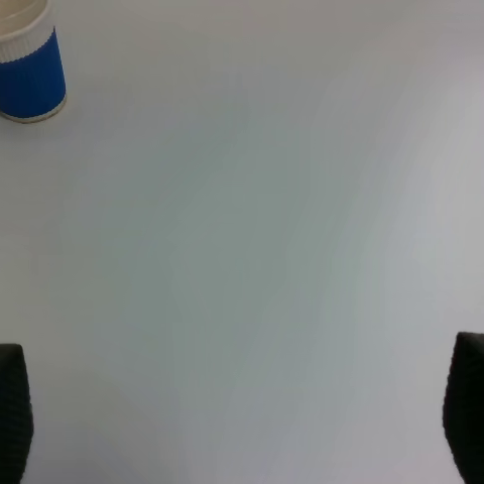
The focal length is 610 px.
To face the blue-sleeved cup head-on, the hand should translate 5.8 inches left and 1.8 inches up.
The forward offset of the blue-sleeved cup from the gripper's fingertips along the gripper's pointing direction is 13.2 inches.
